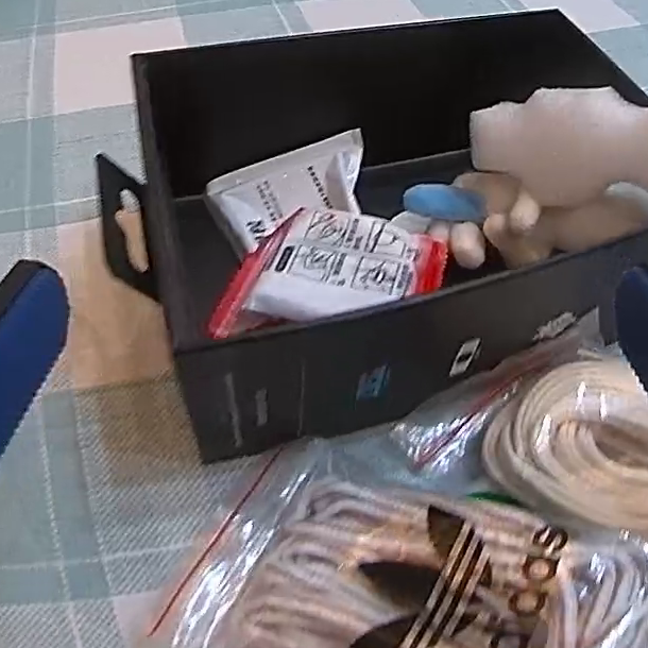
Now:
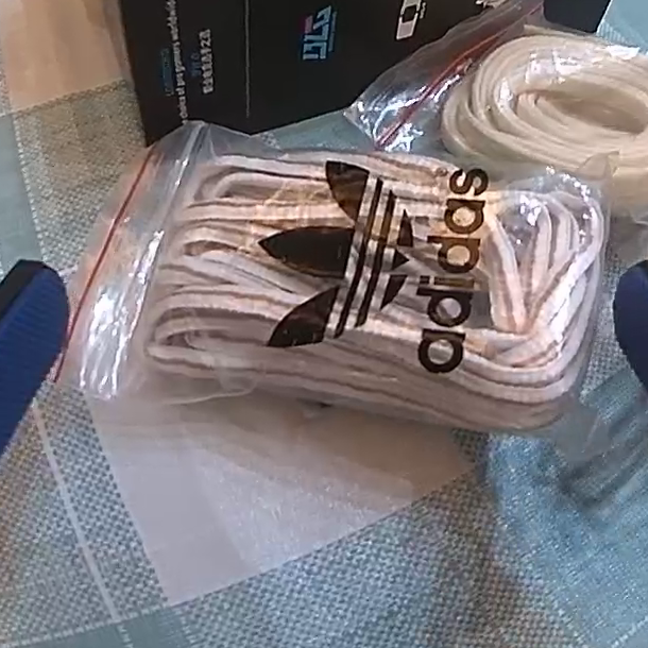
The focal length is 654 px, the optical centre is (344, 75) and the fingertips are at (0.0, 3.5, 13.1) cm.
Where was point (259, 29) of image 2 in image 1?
[314, 384]
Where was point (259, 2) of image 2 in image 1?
[315, 369]
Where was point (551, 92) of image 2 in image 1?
[589, 428]
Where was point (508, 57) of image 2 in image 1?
[554, 387]
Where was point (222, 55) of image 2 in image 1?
[277, 402]
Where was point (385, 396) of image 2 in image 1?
out of view
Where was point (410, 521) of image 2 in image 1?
out of view
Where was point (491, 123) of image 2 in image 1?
[530, 463]
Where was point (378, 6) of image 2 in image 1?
[433, 357]
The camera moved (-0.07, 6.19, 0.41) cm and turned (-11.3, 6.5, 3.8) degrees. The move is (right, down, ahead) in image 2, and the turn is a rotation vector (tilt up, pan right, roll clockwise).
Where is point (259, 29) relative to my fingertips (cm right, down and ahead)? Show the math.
Same point in image 1: (314, 384)
Lens distortion: too large to triangulate
Depth by eye ≈ 16.5 cm
Right of the camera = (x − centre x) × depth / focal length = (259 − 344) × 16.5 / 654 = -2.1 cm
Down from the camera = (y − centre y) × depth / focal length = (29 − 75) × 16.5 / 654 = -1.2 cm
Offset = (right, down, depth) − fingertips = (-2.1, -1.2, 16.5) − (0.0, 3.5, 13.1) = (-2.1, -4.7, 3.4) cm
Between the fingers? no
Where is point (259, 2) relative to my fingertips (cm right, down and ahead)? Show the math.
Same point in image 1: (315, 369)
Lens distortion: too large to triangulate
Depth by eye ≈ 15.9 cm
Right of the camera = (x − centre x) × depth / focal length = (259 − 344) × 15.9 / 654 = -2.1 cm
Down from the camera = (y − centre y) × depth / focal length = (2 − 75) × 15.9 / 654 = -1.8 cm
Offset = (right, down, depth) − fingertips = (-2.1, -1.8, 15.9) − (0.0, 3.5, 13.1) = (-2.1, -5.3, 2.8) cm
Between the fingers? no
